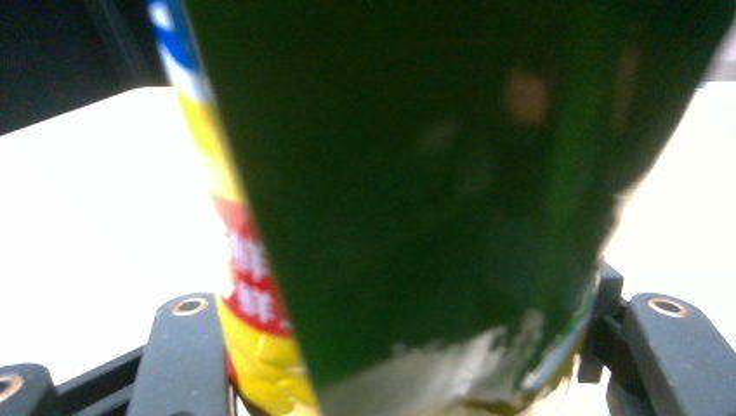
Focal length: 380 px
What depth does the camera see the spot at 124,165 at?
~36.6 cm

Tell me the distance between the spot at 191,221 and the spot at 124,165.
~16.1 cm

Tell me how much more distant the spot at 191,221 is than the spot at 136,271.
~3.9 cm

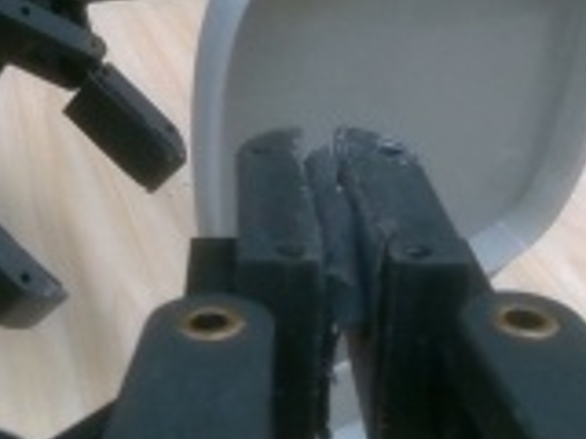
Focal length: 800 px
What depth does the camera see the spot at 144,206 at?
~33.5 cm

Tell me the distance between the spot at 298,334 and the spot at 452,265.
~1.6 cm

